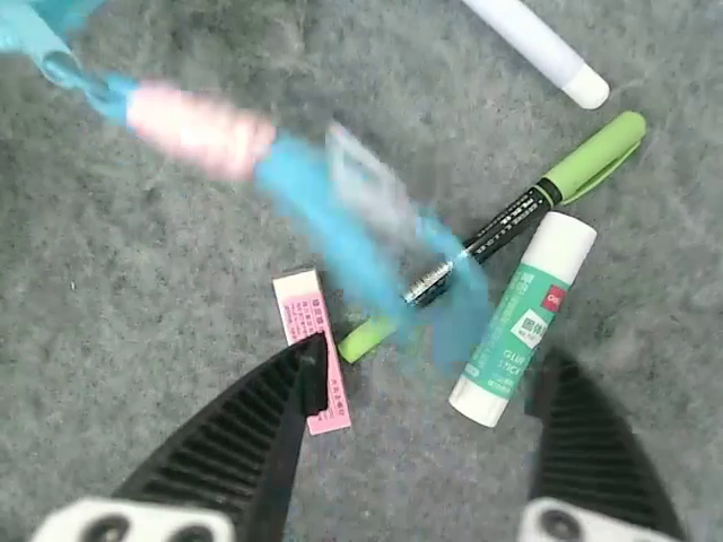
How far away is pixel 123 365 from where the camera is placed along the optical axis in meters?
0.19

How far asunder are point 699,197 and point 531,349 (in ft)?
0.30

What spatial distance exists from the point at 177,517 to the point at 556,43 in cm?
18.7

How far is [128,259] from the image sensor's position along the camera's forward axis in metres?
0.19

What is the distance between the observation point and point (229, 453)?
91 mm

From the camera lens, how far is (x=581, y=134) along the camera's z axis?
194 mm

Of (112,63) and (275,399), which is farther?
(112,63)

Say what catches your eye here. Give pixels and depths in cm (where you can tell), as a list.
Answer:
- eraser [305,333]
- pink-and-blue pull cord [203,129]
- white marker [536,46]: 18.3 cm

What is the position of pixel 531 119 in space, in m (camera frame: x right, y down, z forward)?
(0.060, -0.057, 0.192)

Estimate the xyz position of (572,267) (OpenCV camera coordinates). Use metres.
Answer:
(0.072, -0.002, 0.183)

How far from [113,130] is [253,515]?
15.6 cm

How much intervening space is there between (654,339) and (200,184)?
18.6cm

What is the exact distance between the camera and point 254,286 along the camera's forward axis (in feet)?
0.63

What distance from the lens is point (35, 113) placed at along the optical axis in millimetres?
181

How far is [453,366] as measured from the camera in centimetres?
20.1

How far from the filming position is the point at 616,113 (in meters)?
0.19

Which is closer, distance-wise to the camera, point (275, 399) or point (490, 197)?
point (275, 399)
